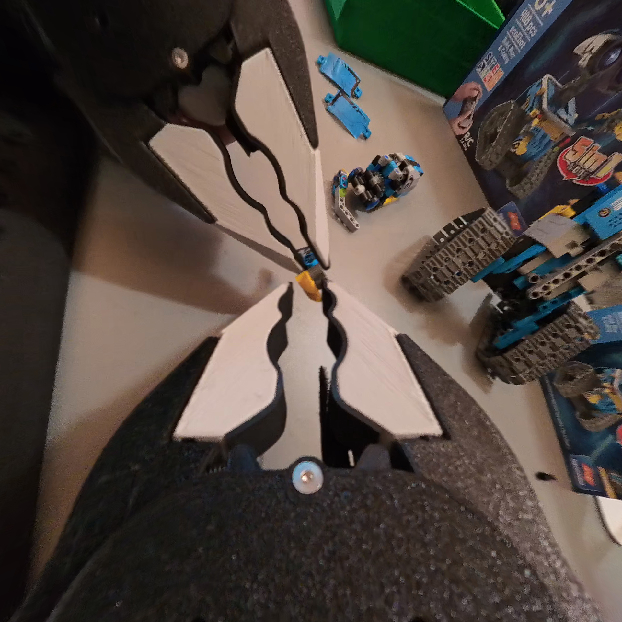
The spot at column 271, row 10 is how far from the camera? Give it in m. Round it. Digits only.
0.10

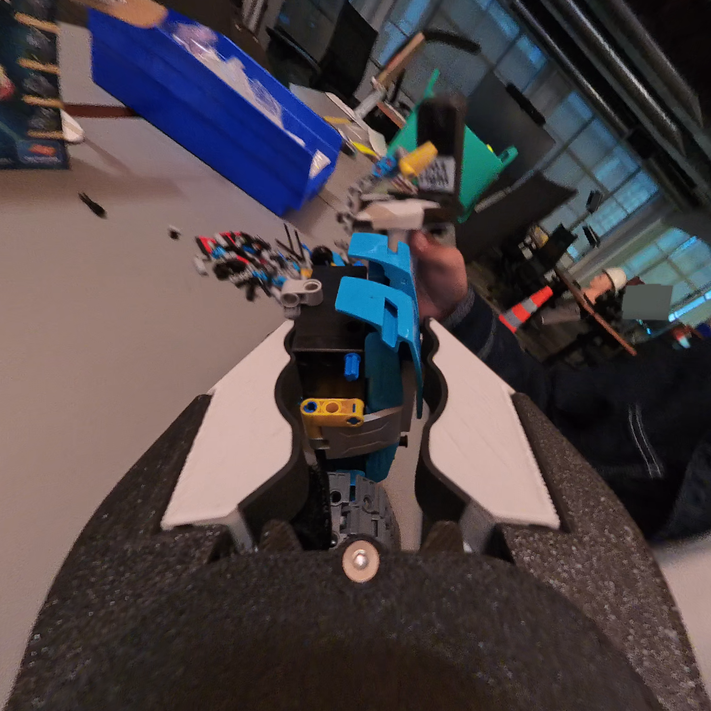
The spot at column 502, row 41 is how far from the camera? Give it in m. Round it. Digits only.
4.79

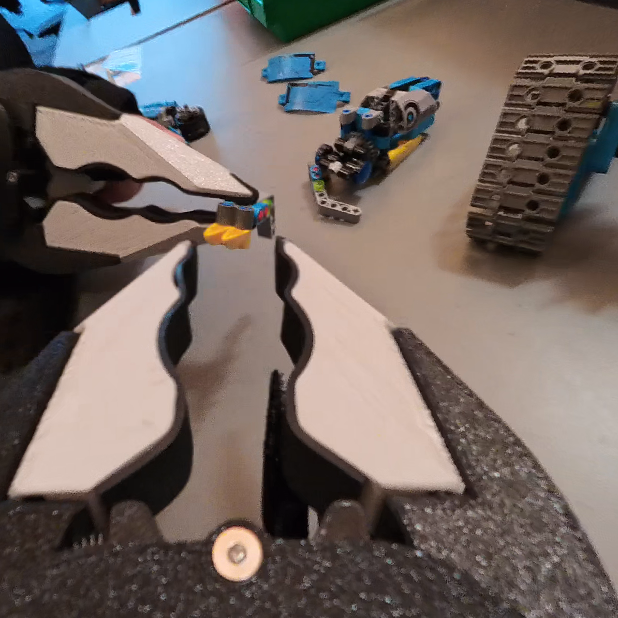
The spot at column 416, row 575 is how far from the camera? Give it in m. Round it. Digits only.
0.05

